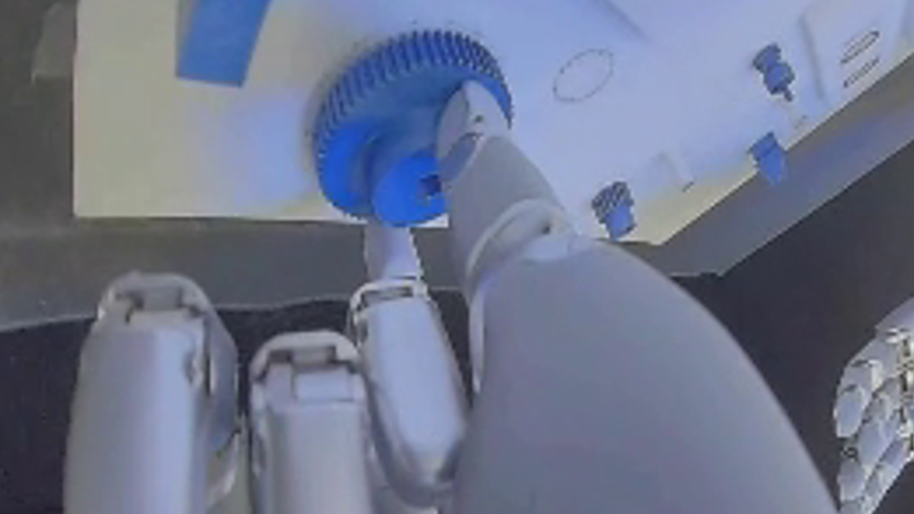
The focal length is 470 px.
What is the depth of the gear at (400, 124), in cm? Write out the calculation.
Real size ≈ 5.5 cm
Edges: (345, 213), (459, 32)
Size in the image = √((459 − 345)² + (213 − 32)²) = 214 px
Depth = focal length × real size ÷ size in the image = 470 × 5.5 ÷ 214 = 12.1 cm
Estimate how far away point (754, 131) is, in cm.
27.3
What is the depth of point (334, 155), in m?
0.119
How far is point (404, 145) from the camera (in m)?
0.120
